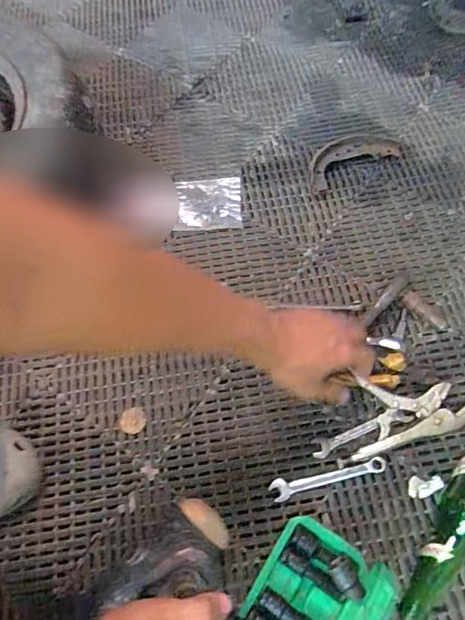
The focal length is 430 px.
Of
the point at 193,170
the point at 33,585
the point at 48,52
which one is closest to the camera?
the point at 33,585

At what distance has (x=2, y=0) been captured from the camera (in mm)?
1075

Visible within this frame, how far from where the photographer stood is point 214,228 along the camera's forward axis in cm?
71.7

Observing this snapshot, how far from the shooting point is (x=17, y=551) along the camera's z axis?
1.744 ft

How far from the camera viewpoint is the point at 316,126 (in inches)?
32.86

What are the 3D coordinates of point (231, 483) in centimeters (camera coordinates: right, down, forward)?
(-0.2, 22.1, 55.2)

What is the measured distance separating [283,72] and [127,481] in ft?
2.762

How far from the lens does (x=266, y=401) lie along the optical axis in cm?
59.6

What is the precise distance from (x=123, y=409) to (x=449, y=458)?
0.436 meters

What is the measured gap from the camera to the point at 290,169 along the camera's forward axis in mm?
777

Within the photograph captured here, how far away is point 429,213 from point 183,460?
56.0cm

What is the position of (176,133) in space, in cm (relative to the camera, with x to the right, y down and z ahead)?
(-10.8, -34.0, 83.3)

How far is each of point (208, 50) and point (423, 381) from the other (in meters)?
0.820

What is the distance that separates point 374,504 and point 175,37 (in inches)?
40.17

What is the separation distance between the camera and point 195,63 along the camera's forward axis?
93.8 centimetres

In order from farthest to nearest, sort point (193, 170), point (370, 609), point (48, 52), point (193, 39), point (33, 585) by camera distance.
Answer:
point (193, 39), point (193, 170), point (48, 52), point (33, 585), point (370, 609)

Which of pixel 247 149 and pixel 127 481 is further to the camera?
pixel 247 149

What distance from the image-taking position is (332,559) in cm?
48.4

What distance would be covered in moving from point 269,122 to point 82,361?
1.877 feet

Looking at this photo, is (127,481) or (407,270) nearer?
(127,481)

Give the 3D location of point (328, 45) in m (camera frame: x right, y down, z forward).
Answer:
(0.212, -0.583, 0.955)

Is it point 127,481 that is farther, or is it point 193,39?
point 193,39

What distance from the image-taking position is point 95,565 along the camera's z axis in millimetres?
523
